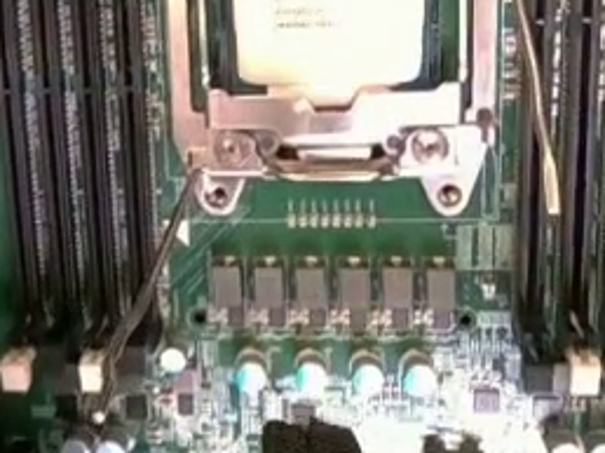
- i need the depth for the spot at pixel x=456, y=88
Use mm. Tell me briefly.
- In camera coordinates, the spot at pixel x=456, y=88 has a depth of 211 mm.
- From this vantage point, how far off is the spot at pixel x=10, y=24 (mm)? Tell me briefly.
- Looking through the camera, the spot at pixel x=10, y=24 is about 215 mm away.
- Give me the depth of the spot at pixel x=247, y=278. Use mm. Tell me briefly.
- Seen from the camera, the spot at pixel x=247, y=278 lies at a depth of 232 mm.
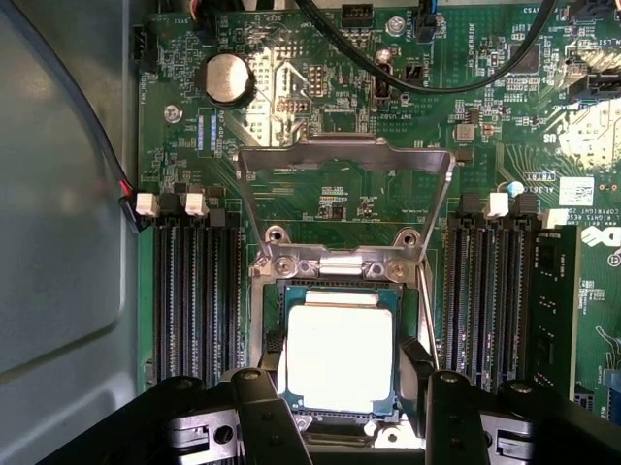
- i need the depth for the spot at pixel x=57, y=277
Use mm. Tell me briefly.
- In camera coordinates, the spot at pixel x=57, y=277 has a depth of 127 mm.
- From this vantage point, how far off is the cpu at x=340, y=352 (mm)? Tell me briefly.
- Looking through the camera, the cpu at x=340, y=352 is about 156 mm away.
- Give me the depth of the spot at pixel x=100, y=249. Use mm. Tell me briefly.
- Seen from the camera, the spot at pixel x=100, y=249 lies at a depth of 149 mm.
